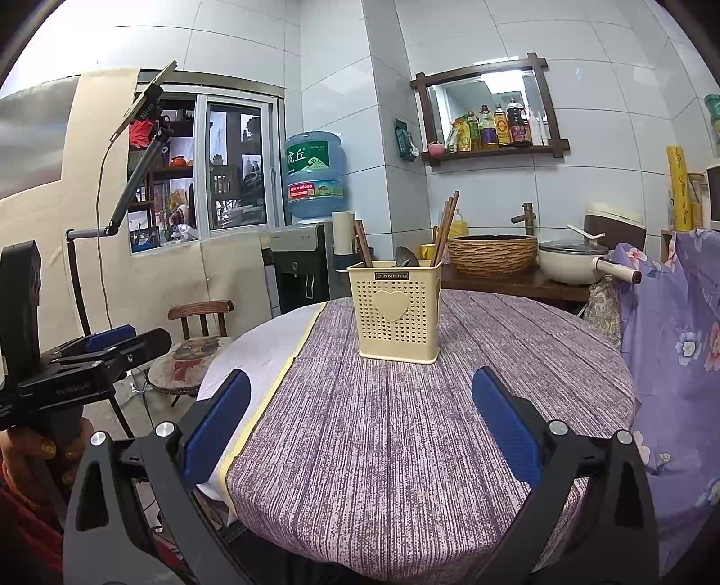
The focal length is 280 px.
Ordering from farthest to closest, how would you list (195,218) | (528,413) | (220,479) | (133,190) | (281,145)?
(281,145) > (195,218) > (133,190) > (220,479) > (528,413)

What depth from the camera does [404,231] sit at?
1.232 meters

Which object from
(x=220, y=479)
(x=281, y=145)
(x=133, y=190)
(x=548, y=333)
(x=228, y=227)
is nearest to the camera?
(x=220, y=479)

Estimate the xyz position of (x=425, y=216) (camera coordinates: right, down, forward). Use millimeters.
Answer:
(337, -389, 1381)

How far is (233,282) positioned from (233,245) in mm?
164

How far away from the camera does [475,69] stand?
97.3 cm

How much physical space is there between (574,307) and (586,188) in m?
0.632

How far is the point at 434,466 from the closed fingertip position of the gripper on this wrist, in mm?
171

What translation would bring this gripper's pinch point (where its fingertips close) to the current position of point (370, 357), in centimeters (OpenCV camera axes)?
(1.6, 7.6, 32.8)

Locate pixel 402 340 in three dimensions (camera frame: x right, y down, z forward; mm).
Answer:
(67, 79, 429)

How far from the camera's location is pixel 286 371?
431 millimetres

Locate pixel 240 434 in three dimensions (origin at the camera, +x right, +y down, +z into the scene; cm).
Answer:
(-14.1, 17.1, 27.5)

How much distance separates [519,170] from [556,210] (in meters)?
0.259

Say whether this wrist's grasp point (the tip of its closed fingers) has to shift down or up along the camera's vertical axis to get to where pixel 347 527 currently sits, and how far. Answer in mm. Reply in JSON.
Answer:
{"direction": "down", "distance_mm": 150}

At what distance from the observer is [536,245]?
89.0 cm

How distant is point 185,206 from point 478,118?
1440 mm

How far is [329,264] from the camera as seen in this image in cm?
109.0

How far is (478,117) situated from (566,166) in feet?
1.594

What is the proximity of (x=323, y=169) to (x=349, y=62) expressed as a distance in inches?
25.09

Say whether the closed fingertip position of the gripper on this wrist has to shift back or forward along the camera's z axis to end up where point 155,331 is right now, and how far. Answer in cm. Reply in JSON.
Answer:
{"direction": "forward", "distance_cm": 1.9}

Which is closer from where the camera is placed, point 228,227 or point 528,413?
point 528,413

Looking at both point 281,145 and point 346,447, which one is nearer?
point 346,447

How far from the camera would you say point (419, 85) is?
1201 mm

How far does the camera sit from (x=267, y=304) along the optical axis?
1256mm

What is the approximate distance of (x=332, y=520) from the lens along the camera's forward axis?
0.166 metres

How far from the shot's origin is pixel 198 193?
0.963m
